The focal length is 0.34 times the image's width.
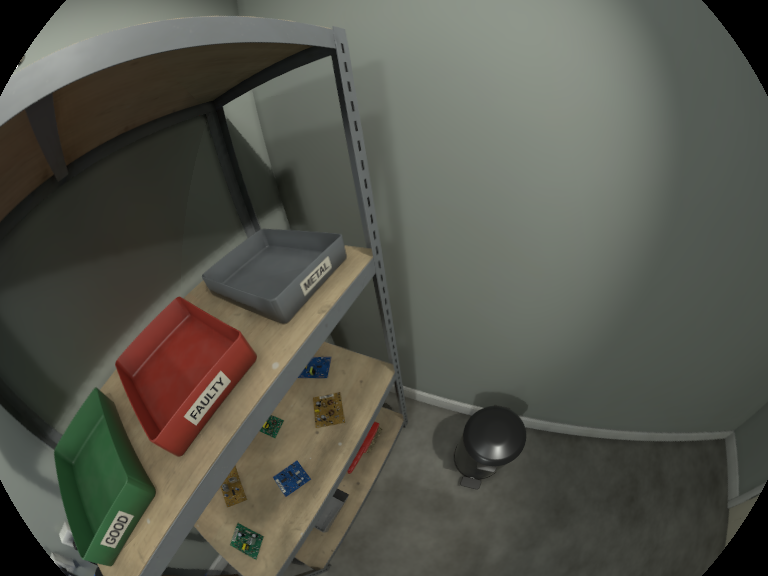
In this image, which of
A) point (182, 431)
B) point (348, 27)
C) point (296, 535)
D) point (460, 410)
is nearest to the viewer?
point (182, 431)

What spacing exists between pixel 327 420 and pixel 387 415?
0.530 meters

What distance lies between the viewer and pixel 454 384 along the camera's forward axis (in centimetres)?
108.8

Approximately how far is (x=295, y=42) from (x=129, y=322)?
0.678 metres

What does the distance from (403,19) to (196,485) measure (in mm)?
884

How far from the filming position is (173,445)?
0.221m

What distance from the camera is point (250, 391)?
1.066 ft

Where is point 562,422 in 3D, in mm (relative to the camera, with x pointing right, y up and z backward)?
(885, -667, -946)

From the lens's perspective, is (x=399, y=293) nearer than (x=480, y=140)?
No

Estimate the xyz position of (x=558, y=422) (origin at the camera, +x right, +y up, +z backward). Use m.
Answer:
(0.866, -0.668, -0.957)

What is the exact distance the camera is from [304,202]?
787mm

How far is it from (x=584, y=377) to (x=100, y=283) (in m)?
1.484

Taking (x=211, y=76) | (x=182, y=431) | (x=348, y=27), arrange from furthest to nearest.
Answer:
1. (x=348, y=27)
2. (x=211, y=76)
3. (x=182, y=431)

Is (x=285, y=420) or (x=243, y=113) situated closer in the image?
(x=243, y=113)

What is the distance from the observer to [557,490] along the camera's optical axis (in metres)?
0.762

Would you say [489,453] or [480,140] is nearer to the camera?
[480,140]

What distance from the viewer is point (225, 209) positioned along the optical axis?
631mm

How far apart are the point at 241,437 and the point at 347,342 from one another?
3.164 ft

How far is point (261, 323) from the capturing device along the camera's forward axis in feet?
1.432

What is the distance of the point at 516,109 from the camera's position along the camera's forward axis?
384 mm

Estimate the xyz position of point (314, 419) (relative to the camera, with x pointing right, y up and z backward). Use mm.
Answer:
(-224, -424, -739)

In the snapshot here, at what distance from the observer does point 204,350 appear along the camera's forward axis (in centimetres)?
39.2

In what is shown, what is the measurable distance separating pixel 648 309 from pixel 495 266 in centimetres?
51.2
